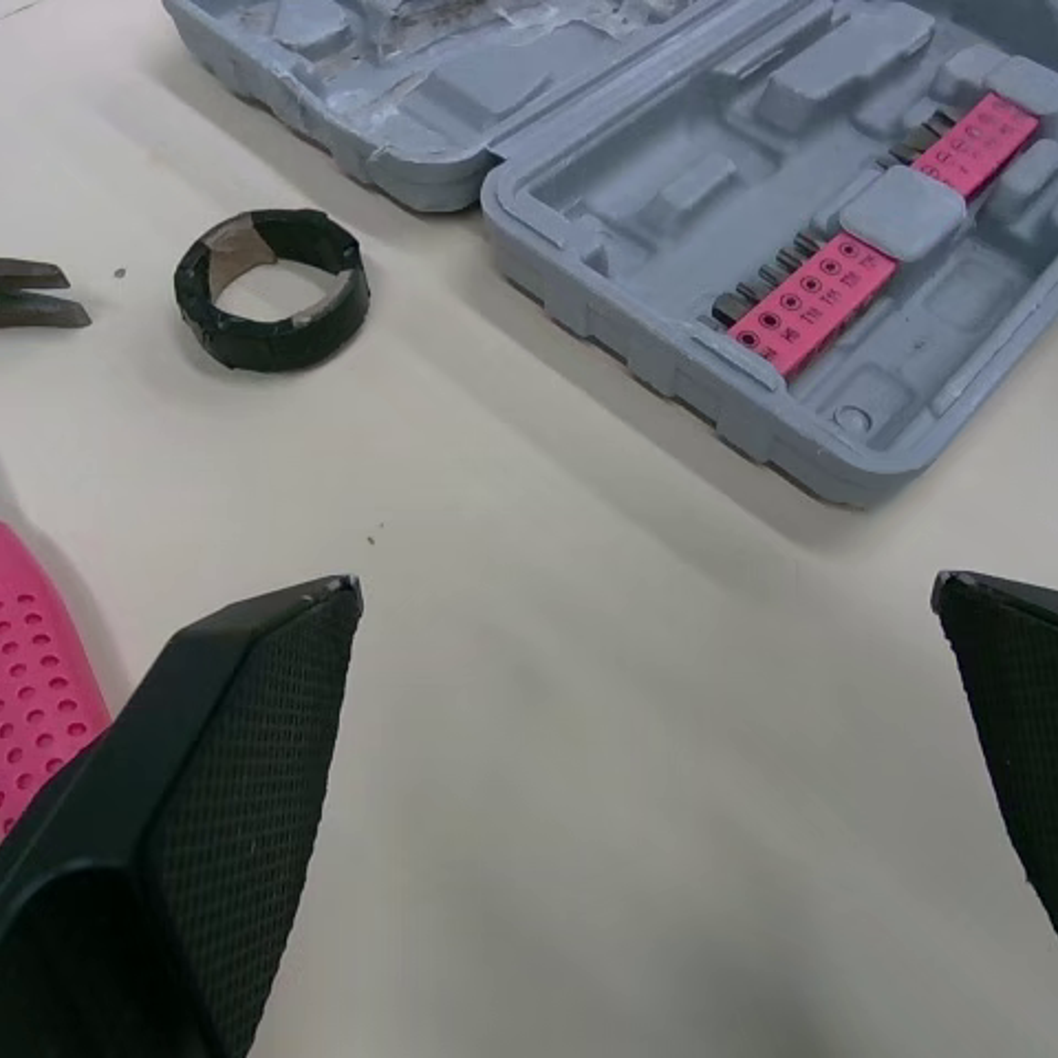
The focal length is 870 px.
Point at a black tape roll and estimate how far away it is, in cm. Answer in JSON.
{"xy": [265, 236], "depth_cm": 20.3}
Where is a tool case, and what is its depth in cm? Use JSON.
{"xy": [677, 164], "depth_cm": 21.5}
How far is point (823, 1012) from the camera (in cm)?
12.3
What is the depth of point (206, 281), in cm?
19.7
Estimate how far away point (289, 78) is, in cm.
21.5
